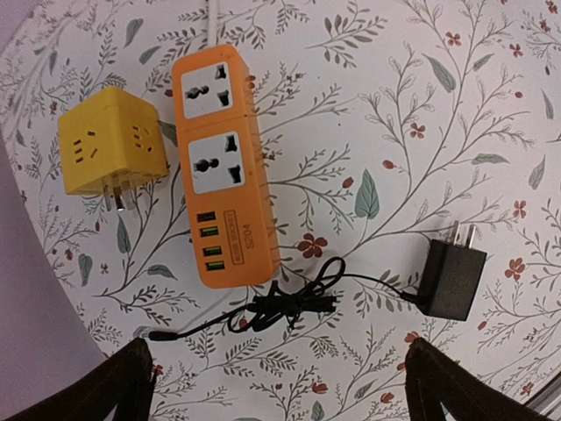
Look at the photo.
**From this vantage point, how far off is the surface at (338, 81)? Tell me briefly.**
About 19.7 cm.

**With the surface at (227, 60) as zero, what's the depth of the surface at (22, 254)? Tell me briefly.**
Close to 8.2 cm.

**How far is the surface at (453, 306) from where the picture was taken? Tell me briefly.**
About 16.4 cm.

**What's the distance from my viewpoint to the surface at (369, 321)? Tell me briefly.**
Depth: 19.8 cm.

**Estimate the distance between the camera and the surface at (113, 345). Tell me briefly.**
About 23.6 cm from the camera.

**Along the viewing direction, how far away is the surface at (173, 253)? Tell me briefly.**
Roughly 22.1 cm from the viewpoint.

